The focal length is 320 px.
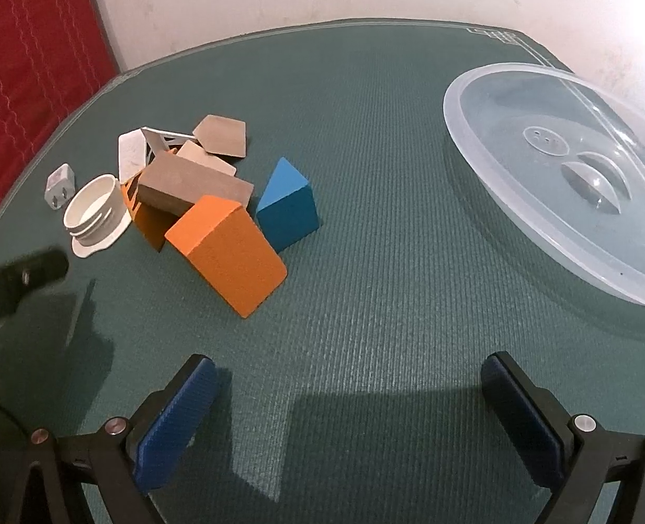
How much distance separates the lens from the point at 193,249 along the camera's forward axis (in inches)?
4.41

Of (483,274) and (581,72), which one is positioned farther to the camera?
(581,72)

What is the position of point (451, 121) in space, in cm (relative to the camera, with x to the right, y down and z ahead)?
(6.5, -7.3, 14.6)

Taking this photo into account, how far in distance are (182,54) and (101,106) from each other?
6.53 inches

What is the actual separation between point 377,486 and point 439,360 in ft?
0.170

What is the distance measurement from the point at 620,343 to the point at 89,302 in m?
0.279

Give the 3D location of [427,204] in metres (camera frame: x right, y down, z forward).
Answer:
(0.053, -0.029, 0.157)

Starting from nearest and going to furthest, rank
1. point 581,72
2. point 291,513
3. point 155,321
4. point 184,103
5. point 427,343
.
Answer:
point 291,513
point 427,343
point 155,321
point 184,103
point 581,72

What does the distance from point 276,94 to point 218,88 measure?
0.282 ft

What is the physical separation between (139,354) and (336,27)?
469 mm

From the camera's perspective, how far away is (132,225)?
0.605ft

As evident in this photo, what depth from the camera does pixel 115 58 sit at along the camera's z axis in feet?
1.648

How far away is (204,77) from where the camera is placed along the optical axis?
1.073 feet

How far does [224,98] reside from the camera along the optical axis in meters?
0.275

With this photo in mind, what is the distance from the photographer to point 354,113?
0.721ft

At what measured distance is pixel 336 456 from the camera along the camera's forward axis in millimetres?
97

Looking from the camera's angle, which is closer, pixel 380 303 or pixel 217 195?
pixel 380 303

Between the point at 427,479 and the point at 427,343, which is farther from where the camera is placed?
the point at 427,343

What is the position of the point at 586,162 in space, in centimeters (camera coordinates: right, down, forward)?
(18.0, -7.0, 16.0)

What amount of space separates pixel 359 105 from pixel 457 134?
0.111m

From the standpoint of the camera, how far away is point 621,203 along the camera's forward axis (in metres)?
0.137

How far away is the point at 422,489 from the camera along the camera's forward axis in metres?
0.085

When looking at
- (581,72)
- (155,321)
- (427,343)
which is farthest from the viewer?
(581,72)
